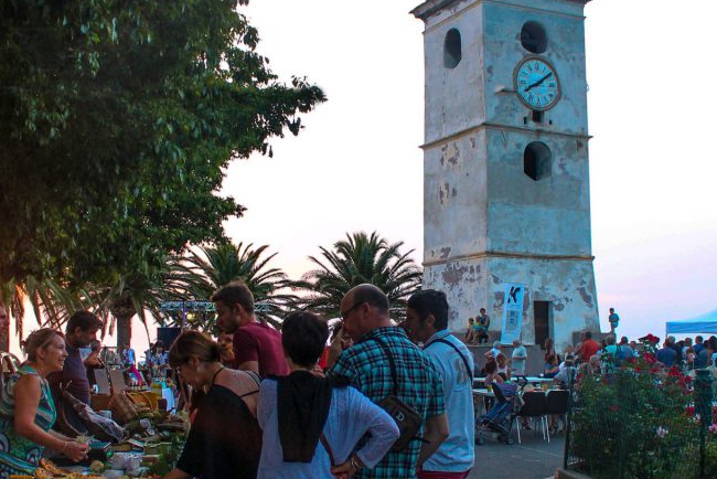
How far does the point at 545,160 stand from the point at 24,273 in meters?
26.4

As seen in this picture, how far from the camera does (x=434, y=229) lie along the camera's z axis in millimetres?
39121

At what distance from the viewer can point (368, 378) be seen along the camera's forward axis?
15.8ft

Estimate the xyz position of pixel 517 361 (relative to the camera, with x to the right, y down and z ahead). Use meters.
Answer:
(4.53, 3.47, 26.12)

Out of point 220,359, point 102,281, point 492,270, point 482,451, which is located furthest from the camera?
point 492,270

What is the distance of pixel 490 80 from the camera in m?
36.7

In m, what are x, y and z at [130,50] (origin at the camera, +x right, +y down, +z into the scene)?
(-2.73, -2.27, 10.94)

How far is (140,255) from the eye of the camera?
678 inches

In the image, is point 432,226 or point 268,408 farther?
point 432,226

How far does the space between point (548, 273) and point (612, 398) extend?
89.6 feet

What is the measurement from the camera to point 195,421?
4.97 metres

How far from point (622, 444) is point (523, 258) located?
2718cm

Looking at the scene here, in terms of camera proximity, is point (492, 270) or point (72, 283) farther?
point (492, 270)

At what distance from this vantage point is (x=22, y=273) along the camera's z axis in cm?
1636

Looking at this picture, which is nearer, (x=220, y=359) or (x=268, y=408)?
(x=268, y=408)

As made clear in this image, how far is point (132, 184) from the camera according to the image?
481 inches

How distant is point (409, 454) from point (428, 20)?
37158 millimetres

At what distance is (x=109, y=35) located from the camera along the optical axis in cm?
942

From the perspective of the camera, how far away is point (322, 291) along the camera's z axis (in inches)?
1938

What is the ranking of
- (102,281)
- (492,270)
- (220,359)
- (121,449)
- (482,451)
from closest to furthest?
(220,359), (121,449), (482,451), (102,281), (492,270)

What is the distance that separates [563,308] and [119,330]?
23.4 metres

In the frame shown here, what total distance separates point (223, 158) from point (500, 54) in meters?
19.6

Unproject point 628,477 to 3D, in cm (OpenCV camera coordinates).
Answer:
(281, 248, 957)
